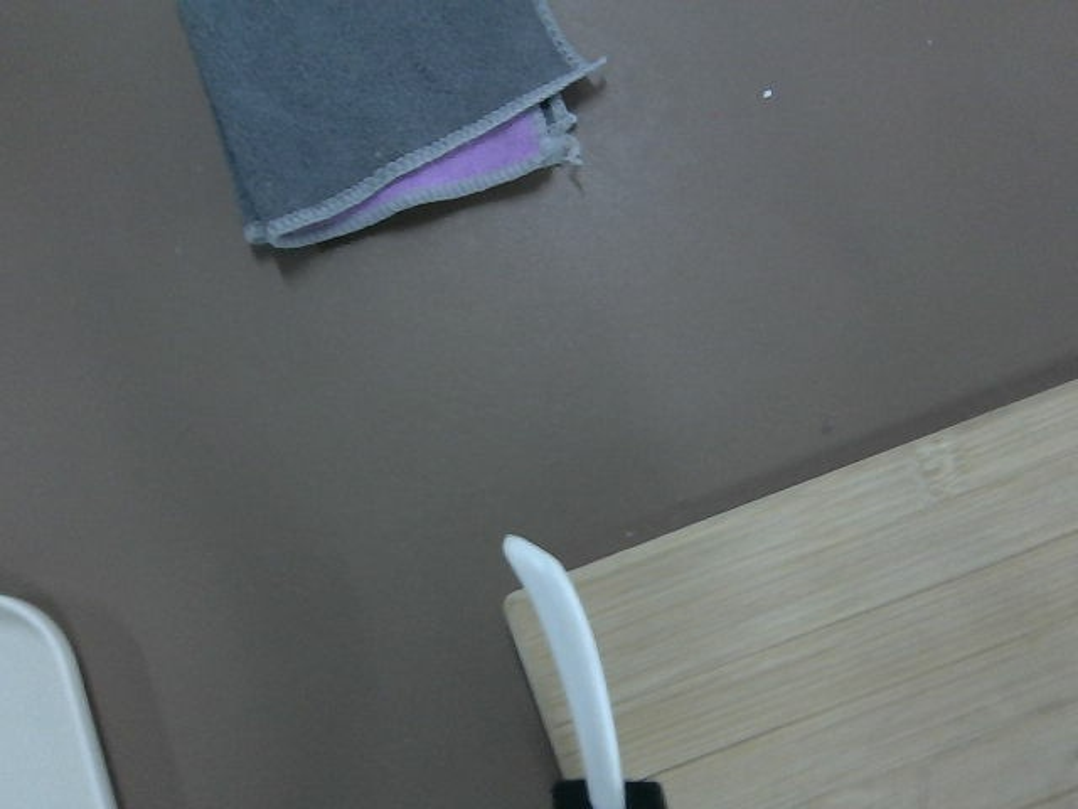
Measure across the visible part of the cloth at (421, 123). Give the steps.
Actual span ≈ 12.6 cm
Opposite edges: (218, 123), (571, 123)
Span in pixels = 571 - 218 = 353 px
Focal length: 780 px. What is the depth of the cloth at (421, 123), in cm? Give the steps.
Depth = focal length * actual span / span in pixels = 780 * 12.6 / 353 = 27.8 cm
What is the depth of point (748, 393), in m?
0.266
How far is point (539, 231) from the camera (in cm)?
27.8
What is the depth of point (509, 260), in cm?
27.7
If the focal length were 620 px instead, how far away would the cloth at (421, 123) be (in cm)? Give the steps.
Depth = focal length * actual span / span in pixels = 620 * 12.6 / 353 = 22.1 cm
